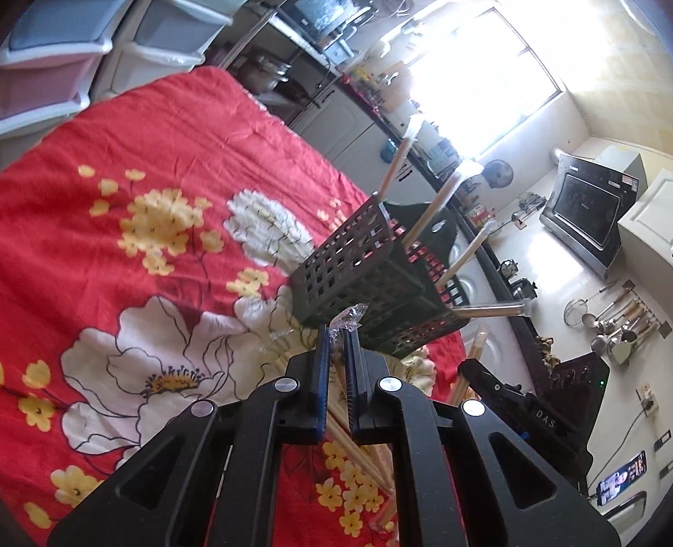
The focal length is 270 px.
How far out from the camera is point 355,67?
1808 mm

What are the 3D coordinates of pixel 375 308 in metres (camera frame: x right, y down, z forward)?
(0.035, 0.031, 0.240)

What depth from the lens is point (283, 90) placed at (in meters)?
1.41

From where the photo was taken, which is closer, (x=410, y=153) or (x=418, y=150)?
(x=410, y=153)

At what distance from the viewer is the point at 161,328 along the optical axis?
0.13 m

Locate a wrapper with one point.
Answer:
[348,317]

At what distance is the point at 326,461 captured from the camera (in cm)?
17.4

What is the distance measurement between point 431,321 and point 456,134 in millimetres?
2526

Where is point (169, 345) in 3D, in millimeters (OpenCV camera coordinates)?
(-101, 44, 135)

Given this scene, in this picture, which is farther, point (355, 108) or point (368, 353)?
point (355, 108)

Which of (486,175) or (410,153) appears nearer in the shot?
(410,153)

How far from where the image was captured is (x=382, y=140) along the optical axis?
174.3cm

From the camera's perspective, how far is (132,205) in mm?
160

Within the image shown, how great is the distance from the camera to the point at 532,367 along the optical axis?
1.872 ft

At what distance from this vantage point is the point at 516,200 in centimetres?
212.6

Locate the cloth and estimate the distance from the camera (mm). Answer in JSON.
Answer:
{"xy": [168, 137], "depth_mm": 226}

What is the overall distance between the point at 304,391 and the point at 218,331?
0.11 metres

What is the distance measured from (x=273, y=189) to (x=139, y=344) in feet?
0.87

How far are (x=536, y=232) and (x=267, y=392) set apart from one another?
2287 millimetres
